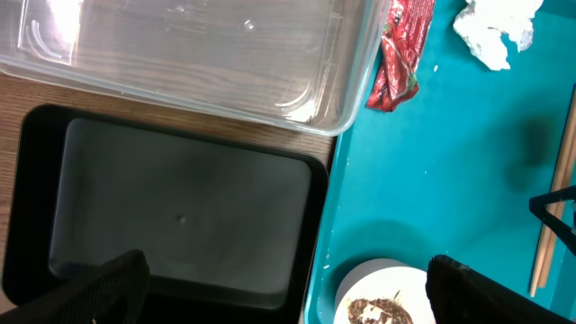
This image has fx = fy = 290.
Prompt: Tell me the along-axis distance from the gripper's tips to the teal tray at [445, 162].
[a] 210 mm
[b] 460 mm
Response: a

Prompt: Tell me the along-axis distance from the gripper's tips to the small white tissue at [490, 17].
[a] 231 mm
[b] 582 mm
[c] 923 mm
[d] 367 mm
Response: a

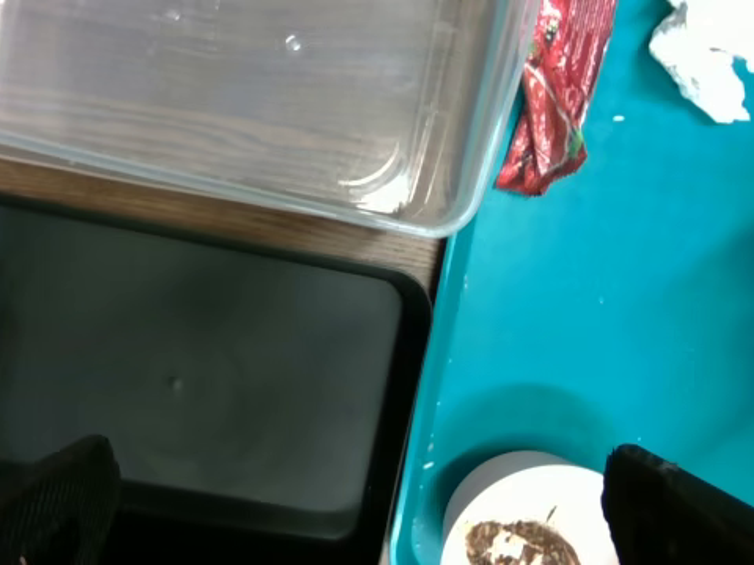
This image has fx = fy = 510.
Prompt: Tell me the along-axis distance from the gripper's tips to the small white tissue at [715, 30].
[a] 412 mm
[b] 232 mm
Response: b

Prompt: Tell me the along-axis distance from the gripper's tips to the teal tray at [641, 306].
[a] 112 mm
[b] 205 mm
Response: b

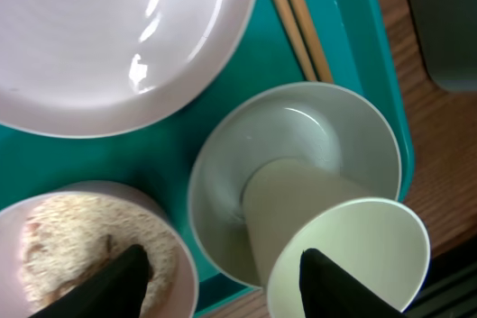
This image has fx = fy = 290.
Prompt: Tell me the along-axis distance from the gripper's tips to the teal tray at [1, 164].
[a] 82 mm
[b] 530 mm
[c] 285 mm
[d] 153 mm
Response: a

